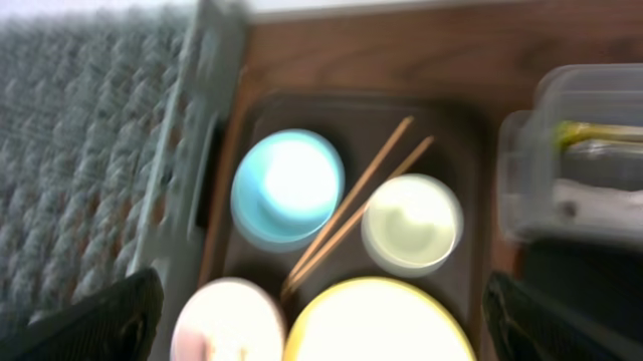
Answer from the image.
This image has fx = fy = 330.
closer one (point (288, 315), point (17, 106)): point (288, 315)
closer one (point (57, 102), point (462, 334)): point (462, 334)
closer one (point (433, 240), point (311, 341)): point (433, 240)
distance between point (462, 334) and point (311, 341): 6.0 inches
estimated 3D distance, point (288, 315) to point (433, 240): 7.2 inches
